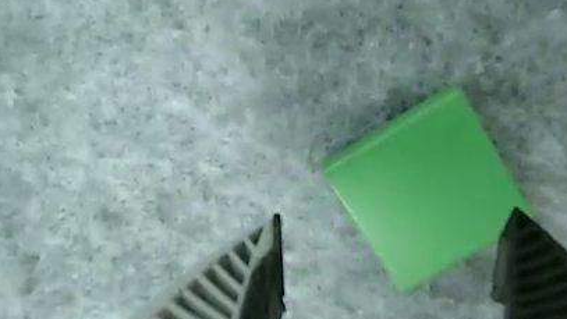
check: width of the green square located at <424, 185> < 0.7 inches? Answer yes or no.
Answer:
no
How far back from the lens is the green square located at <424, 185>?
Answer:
about 14 centimeters
